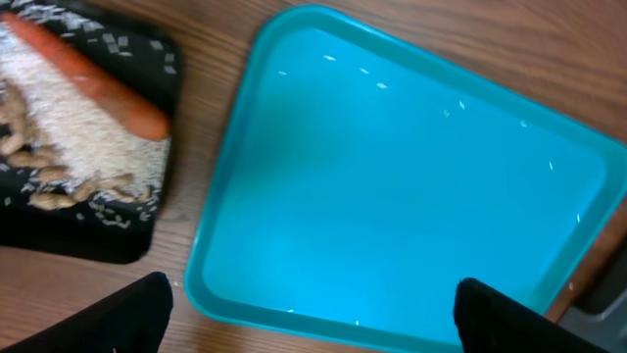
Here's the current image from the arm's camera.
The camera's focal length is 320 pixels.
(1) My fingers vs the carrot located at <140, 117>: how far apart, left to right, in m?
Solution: Left: 0.126 m.
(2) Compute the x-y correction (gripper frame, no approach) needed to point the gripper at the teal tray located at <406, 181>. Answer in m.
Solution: Right: 0.091 m, then down: 0.070 m.
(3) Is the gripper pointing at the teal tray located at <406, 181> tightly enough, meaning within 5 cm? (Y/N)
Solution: N.
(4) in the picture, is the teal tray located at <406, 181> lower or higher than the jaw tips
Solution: Higher.
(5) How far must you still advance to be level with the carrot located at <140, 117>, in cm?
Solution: Roughly 15.5 cm.
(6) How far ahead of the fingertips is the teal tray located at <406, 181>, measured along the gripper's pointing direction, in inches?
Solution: Roughly 8.3 in.
